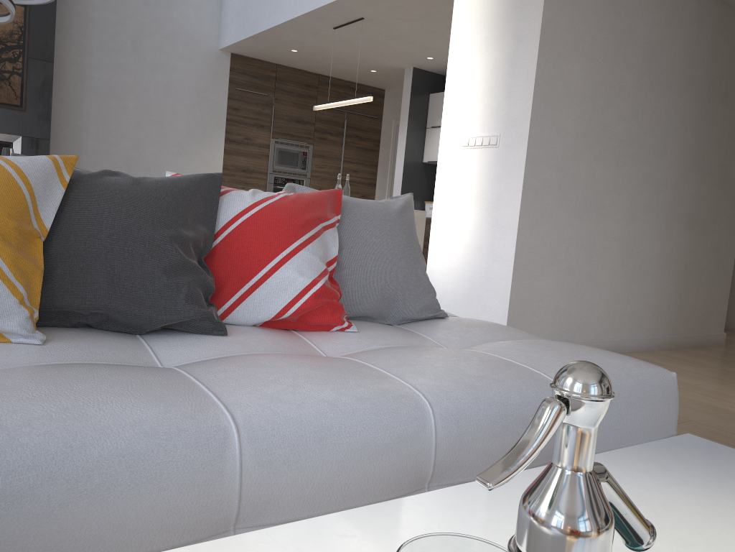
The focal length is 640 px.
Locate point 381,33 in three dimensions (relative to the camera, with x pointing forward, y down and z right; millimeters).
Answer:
(6077, -2313, 134)

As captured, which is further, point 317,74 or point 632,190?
point 317,74

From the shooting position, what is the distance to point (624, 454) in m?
0.93

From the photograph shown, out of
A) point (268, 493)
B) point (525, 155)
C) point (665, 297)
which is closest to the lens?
point (268, 493)

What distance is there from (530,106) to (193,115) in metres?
4.80

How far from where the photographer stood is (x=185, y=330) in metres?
1.52

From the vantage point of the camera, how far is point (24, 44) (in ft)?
19.5

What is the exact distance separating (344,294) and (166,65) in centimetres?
605

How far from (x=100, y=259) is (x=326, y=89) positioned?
282 inches

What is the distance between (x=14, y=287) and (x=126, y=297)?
231 mm

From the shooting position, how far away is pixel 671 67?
425 cm

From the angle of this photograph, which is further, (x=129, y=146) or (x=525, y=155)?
(x=129, y=146)

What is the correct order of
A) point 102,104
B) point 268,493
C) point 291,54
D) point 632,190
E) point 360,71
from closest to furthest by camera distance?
1. point 268,493
2. point 632,190
3. point 102,104
4. point 291,54
5. point 360,71

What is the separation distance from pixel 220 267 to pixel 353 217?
0.51 m

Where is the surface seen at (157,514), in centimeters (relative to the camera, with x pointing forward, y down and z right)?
(94, 35, -31)

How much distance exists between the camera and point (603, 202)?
401cm

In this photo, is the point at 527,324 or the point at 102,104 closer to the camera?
the point at 527,324

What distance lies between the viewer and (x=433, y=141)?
7392 mm

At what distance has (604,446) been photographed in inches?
62.0

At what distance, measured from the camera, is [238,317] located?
65.4 inches

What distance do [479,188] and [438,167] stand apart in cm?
42

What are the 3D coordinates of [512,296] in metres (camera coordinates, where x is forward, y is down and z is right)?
(3.65, 0.12, 0.83)

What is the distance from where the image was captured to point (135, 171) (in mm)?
6989
